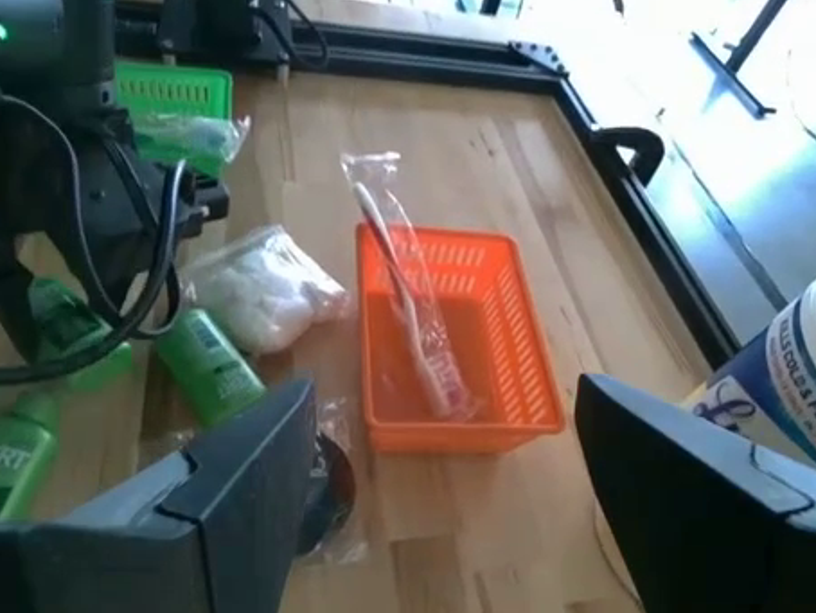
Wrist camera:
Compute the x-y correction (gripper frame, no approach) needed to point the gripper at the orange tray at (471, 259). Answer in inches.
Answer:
right 1.5, down 2.7
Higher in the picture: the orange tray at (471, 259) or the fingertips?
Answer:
the orange tray at (471, 259)
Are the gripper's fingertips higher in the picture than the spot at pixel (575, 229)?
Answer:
no
